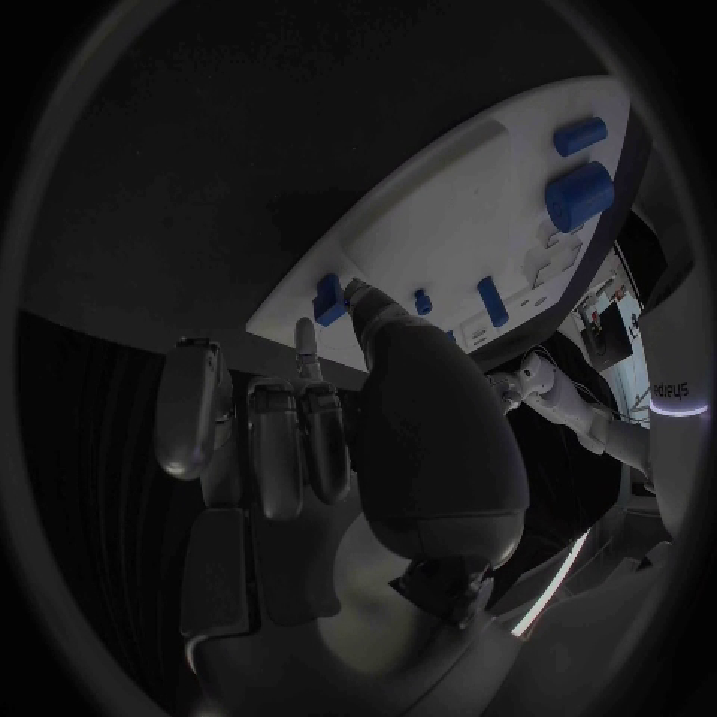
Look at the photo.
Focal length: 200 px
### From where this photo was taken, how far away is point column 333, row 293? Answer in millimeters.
Maybe 131 mm.

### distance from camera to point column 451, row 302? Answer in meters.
Somewhere near 0.182 m.

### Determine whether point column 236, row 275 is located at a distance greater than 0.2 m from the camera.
Nope.

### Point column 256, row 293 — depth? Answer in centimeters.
Somewhere near 14.4 cm.

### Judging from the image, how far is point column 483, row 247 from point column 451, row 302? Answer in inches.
2.4 in or so.

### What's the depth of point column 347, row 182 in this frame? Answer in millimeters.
Roughly 96 mm.

